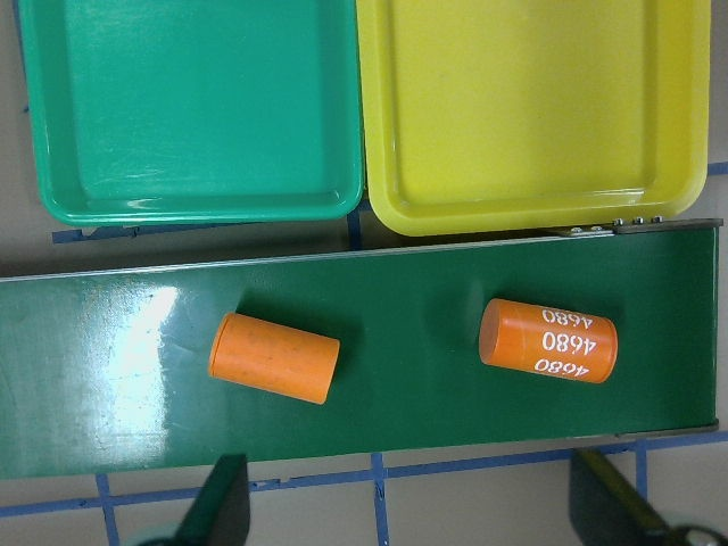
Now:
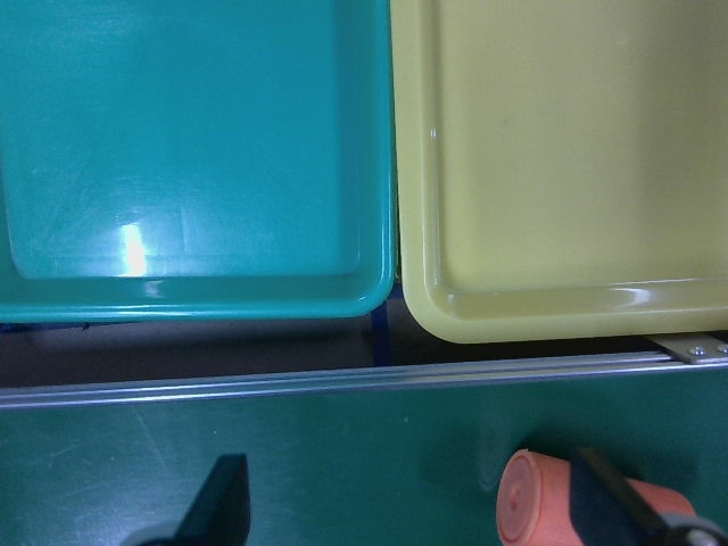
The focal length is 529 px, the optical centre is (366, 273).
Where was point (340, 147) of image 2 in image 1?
[322, 97]
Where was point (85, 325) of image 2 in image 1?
[134, 233]
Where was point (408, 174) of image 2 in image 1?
[370, 111]
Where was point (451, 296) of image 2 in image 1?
[406, 202]
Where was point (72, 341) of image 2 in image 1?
[122, 248]
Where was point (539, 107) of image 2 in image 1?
[466, 66]
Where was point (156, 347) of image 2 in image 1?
[186, 251]
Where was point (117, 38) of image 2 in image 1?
[160, 20]
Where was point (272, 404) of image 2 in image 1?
[274, 269]
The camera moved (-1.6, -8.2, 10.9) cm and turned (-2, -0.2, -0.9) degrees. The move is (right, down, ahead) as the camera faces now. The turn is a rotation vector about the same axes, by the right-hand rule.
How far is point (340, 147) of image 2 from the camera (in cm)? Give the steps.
In image 1: (322, 97)
Lens distortion: small
Without the rotation = (322, 97) rotated by (2, 0.2, 0.9) degrees = (326, 76)
Shift in y = 76 − 147 = -71 px
Pixels from centre = 76 − 273 = -197 px
Depth = (focal length × move down − pixels from centre × move ahead) ÷ shift = (529 × (-8.2) − (-197) × 10.9) ÷ (-71) = (-4337.8 − (-2147.3)) ÷ (-71) = -2190.5 ÷ (-71) = 30.9 cm
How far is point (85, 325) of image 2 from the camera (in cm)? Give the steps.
In image 1: (134, 233)
Lens distortion: small
Without the rotation = (134, 233) rotated by (2, 0.2, 0.9) degrees = (136, 211)
Shift in y = 211 − 325 = -114 px
Pixels from centre = 211 − 273 = -62 px
Depth = (focal length × move down − pixels from centre × move ahead) ÷ shift = (529 × (-8.2) − (-62) × 10.9) ÷ (-114) = (-4337.8 − (-675.8)) ÷ (-114) = -3662 ÷ (-114) = 32.1 cm
